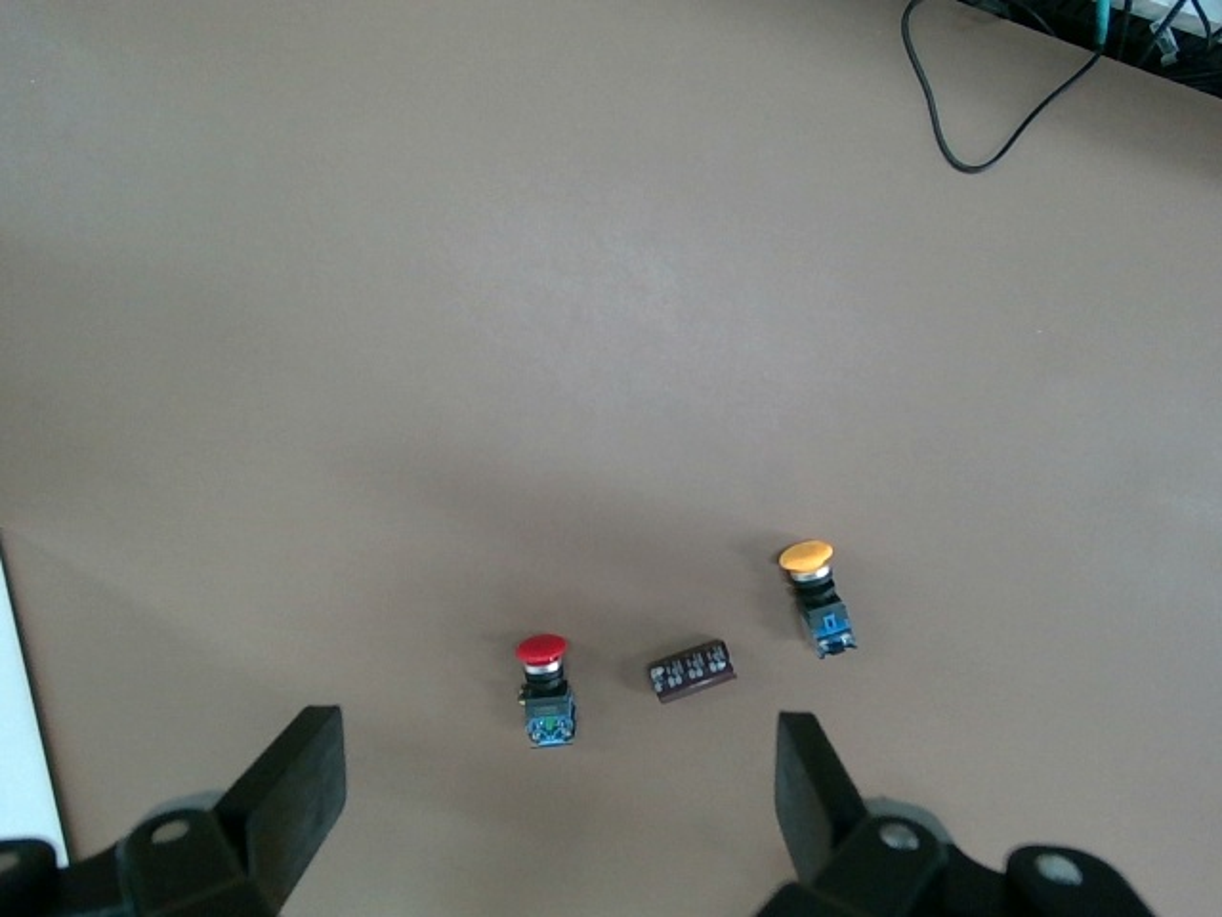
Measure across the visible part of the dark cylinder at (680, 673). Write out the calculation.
Actual size: about 6.2 cm
Endpoints: (652, 684), (729, 656)
Size in pixels = sqrt((729 - 652)^2 + (684 - 656)^2) = 82 px
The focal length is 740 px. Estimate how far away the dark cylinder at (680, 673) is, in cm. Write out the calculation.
Distance from the camera = focal length * actual size / size in pixels = 740 * 6.2 / 82 = 56.0 cm
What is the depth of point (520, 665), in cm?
57.4
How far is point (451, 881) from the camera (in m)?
0.591
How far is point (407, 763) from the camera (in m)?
0.582
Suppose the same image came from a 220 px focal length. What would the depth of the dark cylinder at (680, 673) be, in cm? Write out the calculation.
Distance from the camera = focal length * actual size / size in pixels = 220 * 6.2 / 82 = 16.6 cm
